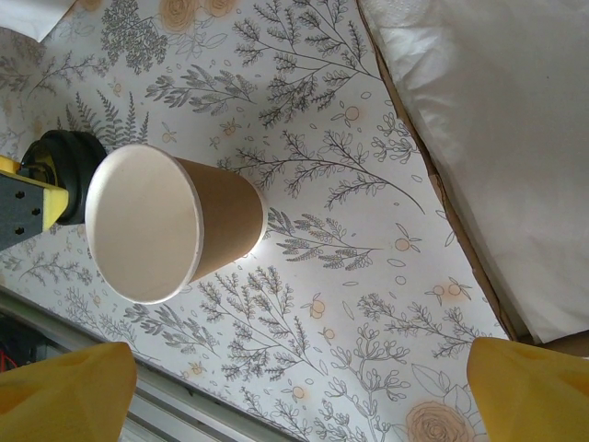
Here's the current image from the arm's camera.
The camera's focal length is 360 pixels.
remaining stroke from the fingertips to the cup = 13 cm
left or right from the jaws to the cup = left
